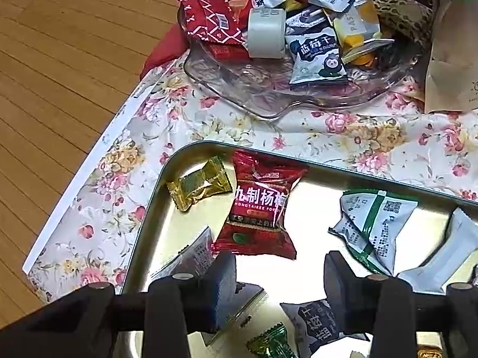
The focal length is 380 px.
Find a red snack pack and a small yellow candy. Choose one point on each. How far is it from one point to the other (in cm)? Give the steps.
Red snack pack: at (262, 211), depth ≈ 29.7 cm
Small yellow candy: at (199, 189), depth ≈ 32.1 cm
Difference in the image plane ≈ 5.7 cm
Depth difference = 32.1 − 29.7 = 2.4 cm
Distance = √(difference in the image plane² + depth difference²) = √(5.7² + 2.4²) = 6.2 cm
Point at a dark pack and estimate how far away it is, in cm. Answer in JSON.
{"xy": [316, 326], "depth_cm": 27.2}
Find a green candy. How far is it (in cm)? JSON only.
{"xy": [275, 347], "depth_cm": 27.9}
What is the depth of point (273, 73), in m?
0.35
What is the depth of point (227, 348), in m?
0.29
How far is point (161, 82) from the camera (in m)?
0.37
